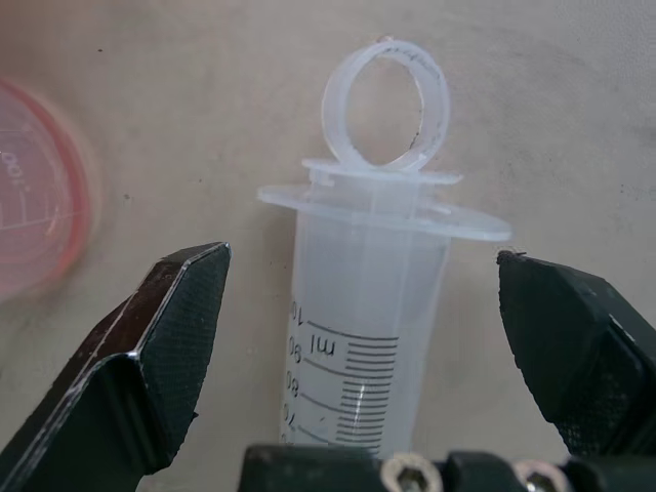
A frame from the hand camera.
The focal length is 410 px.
Is the gap between the camera and the spot at pixel <353, 177> smaller than 38 mm? Return a boolean.
false
Please tell me the depth of the spot at pixel <582, 369> as seen from the camera.
about 69 mm
Is the spot at pixel <559, 285> nearer than 40 mm to the camera or not? Return a boolean.
false
So how far away from us is the spot at pixel <80, 259> in this picture?
about 116 mm
Determine the distance from the spot at pixel <460, 231> to the spot at pixel <528, 114>.
about 46 mm
What's the camera's distance to the spot at pixel <528, 114>?
about 111 mm
the depth at the spot at pixel <618, 81>?
about 110 mm
